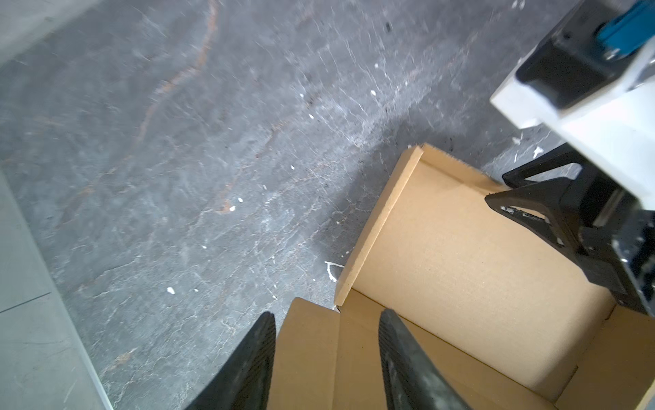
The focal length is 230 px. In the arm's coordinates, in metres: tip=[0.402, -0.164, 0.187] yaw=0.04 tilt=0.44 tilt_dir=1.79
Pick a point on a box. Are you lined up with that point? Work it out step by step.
Box: pixel (528, 338)
Spot straight below the gripper: (339, 236)
Offset right in the image ≈ 0.210 m
Offset up in the image ≈ -0.104 m
Image right, in the arm's axes = (cos(yaw), sin(yaw)) = (cos(0.04), sin(0.04)) = (0.999, 0.040)
Image up, in the arm's axes = (-sin(yaw), cos(yaw)) = (-0.040, 0.999)
Move = offset right × image right + offset up × image up = 0.210 × (0.999, 0.040) + (-0.104) × (-0.040, 0.999) = (0.214, -0.095) m
Goal = tip + move = (0.402, -0.164) + (0.214, -0.095) = (0.616, -0.259) m
Length of the move = √(0.214² + (-0.095)²) = 0.234 m
Lined up (within 0.02 m)? 0.234 ≥ 0.02, so no
